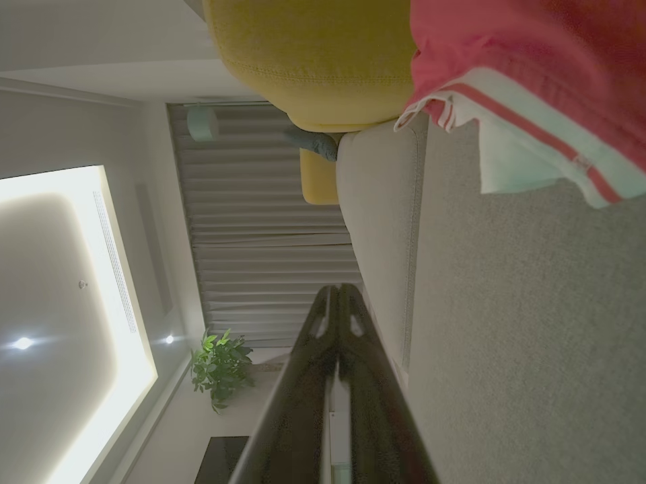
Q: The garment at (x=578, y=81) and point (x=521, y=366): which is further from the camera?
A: point (x=521, y=366)
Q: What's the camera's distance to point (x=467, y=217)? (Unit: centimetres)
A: 25.9 centimetres
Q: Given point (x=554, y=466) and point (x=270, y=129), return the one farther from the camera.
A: point (x=270, y=129)
